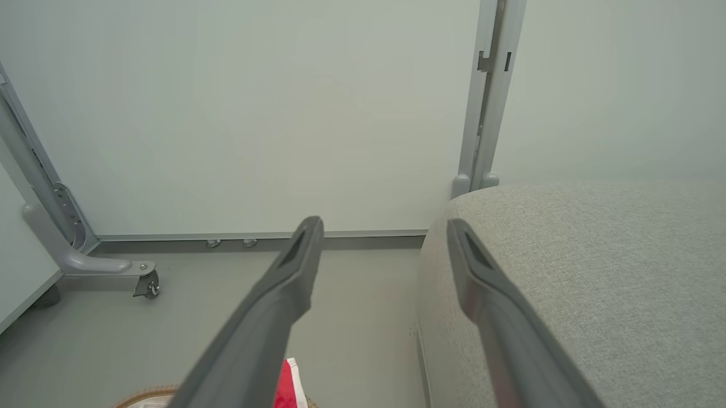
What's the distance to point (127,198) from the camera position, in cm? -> Looks like 77 centimetres.
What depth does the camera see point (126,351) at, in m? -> Depth: 0.63 metres.
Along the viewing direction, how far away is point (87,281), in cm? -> 78 centimetres from the camera.
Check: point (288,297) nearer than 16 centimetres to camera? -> Yes.
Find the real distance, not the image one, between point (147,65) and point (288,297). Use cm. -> I'd say 73 centimetres.
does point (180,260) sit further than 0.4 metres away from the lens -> Yes.
